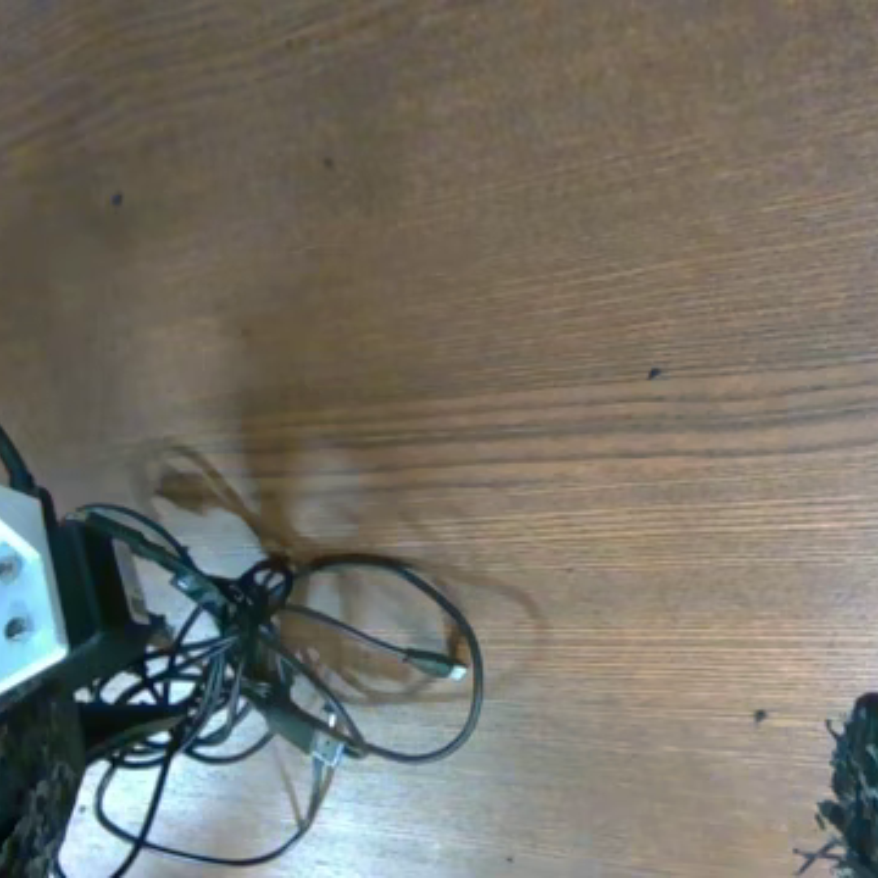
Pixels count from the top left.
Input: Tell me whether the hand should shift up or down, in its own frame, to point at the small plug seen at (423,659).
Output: Down.
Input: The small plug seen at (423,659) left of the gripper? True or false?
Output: True.
